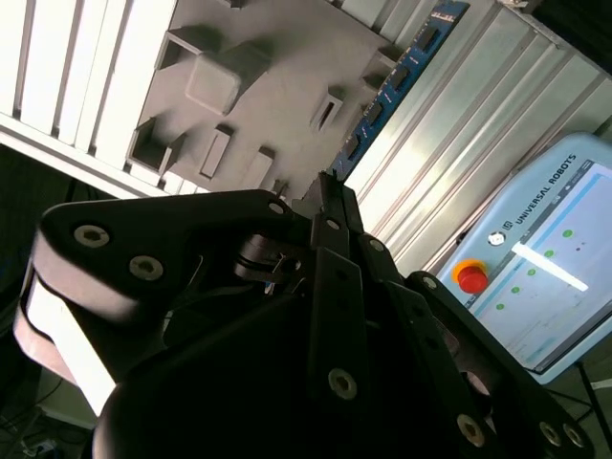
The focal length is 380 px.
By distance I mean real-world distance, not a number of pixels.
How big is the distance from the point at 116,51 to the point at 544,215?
44.2 centimetres

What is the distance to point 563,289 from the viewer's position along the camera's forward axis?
0.428 meters

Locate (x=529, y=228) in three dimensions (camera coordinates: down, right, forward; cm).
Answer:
(0.1, 22.8, 38.2)

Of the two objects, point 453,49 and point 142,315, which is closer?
point 142,315

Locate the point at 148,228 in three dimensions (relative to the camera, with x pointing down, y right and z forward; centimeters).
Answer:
(0.0, -3.4, 8.1)

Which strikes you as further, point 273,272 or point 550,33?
point 550,33

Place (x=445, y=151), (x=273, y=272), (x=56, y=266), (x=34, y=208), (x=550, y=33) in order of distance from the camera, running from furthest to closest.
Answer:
1. (x=34, y=208)
2. (x=445, y=151)
3. (x=550, y=33)
4. (x=273, y=272)
5. (x=56, y=266)

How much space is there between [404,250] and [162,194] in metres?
0.285

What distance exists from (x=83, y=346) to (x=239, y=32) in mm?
325

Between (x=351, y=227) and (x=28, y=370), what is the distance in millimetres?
2356

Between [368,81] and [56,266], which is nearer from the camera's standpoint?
[56,266]

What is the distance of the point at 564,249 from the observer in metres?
0.397

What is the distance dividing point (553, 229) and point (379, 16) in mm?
272

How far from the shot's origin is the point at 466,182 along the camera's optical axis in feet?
1.298

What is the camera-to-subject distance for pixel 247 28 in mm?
327

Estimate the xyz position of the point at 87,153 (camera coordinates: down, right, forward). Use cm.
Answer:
(-8.0, -23.5, 40.6)

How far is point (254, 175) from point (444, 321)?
1.001ft

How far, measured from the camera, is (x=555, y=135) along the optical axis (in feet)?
1.198

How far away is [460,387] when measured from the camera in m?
0.077

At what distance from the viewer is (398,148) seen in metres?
0.381

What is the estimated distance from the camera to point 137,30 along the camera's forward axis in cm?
33.6

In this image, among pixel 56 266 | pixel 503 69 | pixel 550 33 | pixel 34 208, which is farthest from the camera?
pixel 34 208

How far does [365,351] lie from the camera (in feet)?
0.248
